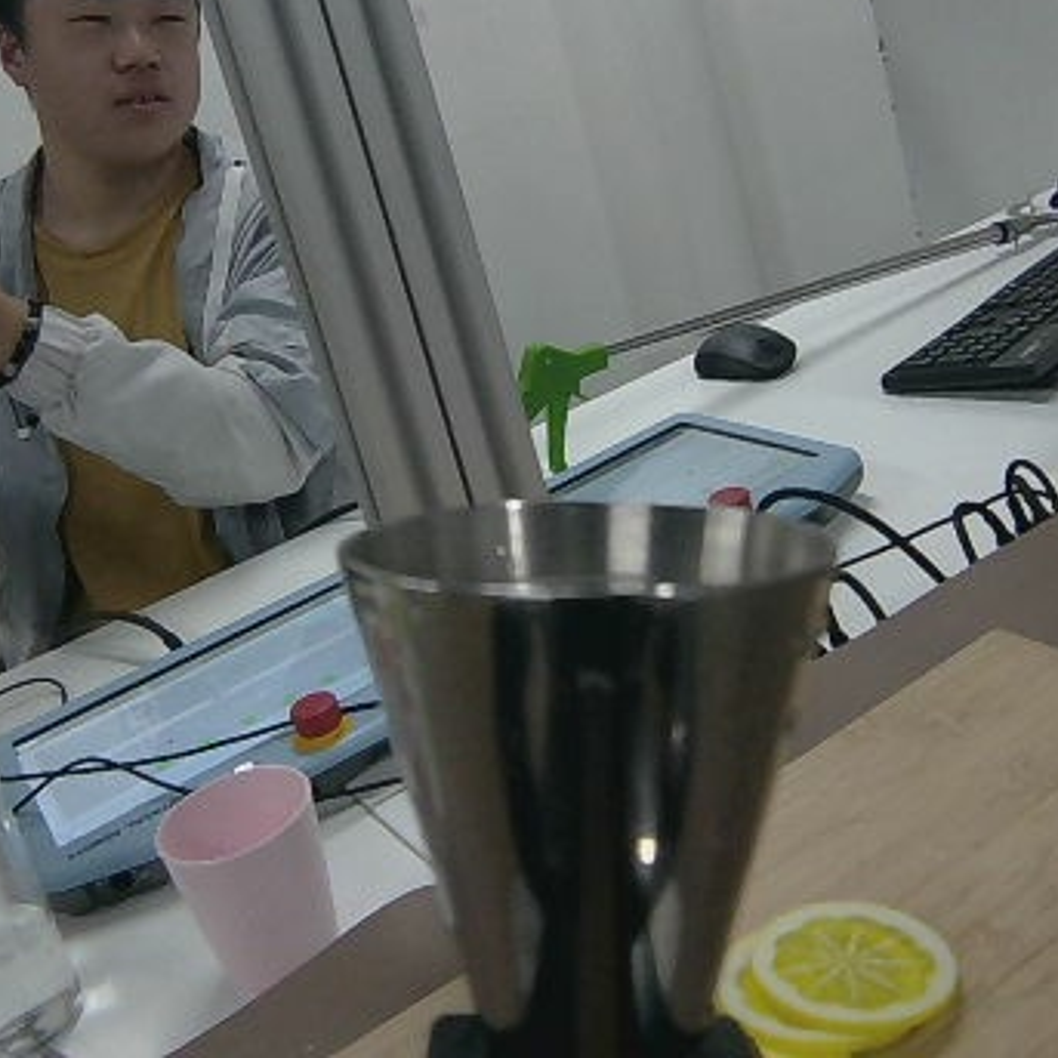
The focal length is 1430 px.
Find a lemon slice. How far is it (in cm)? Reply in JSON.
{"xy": [862, 973], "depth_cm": 40.9}
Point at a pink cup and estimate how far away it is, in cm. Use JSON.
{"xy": [239, 840], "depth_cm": 70.1}
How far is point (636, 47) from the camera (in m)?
2.61
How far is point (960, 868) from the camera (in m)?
0.46
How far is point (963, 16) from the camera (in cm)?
238.3
